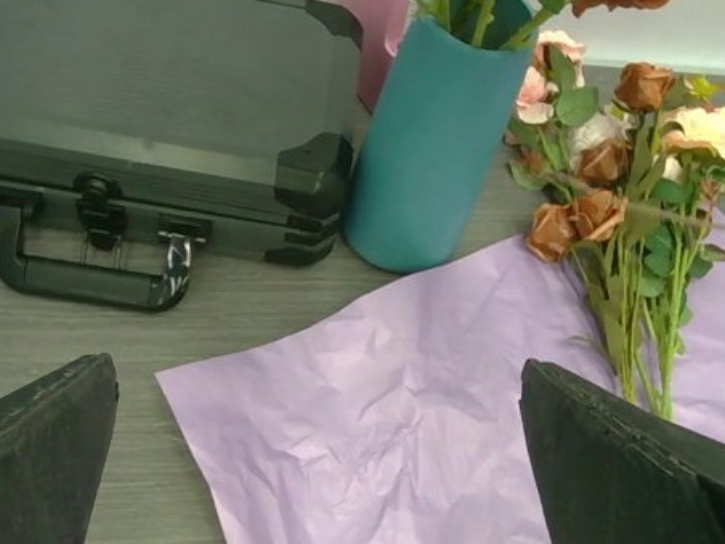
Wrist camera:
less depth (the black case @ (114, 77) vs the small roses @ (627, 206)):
the black case
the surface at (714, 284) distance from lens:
61.4 centimetres
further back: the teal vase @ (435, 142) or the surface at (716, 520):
the teal vase @ (435, 142)
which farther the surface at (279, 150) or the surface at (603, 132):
the surface at (603, 132)
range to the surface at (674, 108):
61.1 centimetres
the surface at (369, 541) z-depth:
43.6 centimetres
